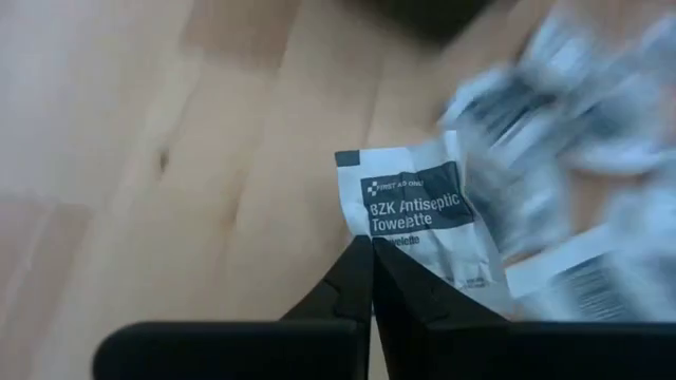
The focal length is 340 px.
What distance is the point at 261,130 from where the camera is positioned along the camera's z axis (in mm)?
143

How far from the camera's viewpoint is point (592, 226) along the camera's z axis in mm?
143

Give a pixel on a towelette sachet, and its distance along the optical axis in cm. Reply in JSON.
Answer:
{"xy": [423, 227], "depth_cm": 12.9}

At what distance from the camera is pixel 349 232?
13.5cm

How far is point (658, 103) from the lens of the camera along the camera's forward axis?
0.16 metres

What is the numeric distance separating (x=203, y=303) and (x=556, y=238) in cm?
14.1

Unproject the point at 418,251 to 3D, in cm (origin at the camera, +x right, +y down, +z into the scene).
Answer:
(3.0, 2.3, 12.7)

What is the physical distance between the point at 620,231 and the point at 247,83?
0.17 metres

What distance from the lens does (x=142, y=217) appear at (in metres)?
0.13

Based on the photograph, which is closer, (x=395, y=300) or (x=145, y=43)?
(x=395, y=300)

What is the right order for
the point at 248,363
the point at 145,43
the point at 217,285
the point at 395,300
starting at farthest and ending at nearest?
the point at 145,43, the point at 217,285, the point at 395,300, the point at 248,363

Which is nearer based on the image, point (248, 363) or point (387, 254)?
point (248, 363)

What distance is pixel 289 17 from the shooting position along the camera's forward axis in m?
0.16

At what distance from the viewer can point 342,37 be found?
157 mm

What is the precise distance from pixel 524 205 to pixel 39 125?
20.2 centimetres

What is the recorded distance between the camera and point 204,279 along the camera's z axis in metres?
0.13

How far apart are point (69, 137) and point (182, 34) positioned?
64mm

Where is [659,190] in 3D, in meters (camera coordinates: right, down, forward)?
(0.141, 0.000, 0.148)
